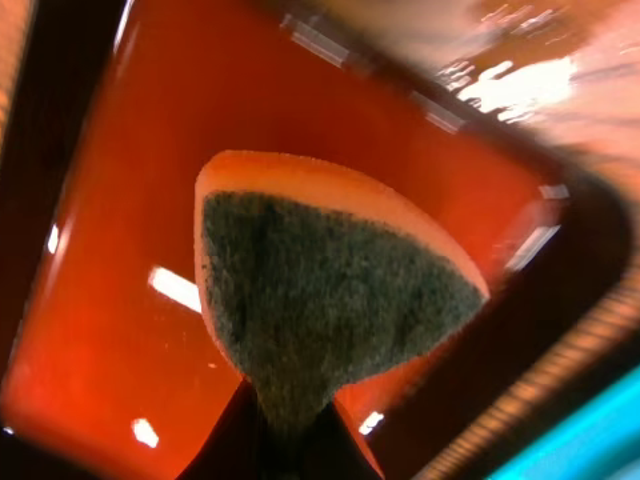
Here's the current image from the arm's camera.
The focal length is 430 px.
The nearer to the camera, of pixel column 98, row 212 and pixel column 306, row 232, is pixel column 306, row 232.
In the real scene, pixel column 123, row 428 and pixel column 163, row 114 are separated by 6.8 inches, point to point.
Of pixel column 123, row 428 and pixel column 319, row 131, the more distant from the viewpoint is pixel column 123, row 428.
A straight line from pixel column 319, row 131 to pixel column 98, row 212 would be 3.9 inches long.
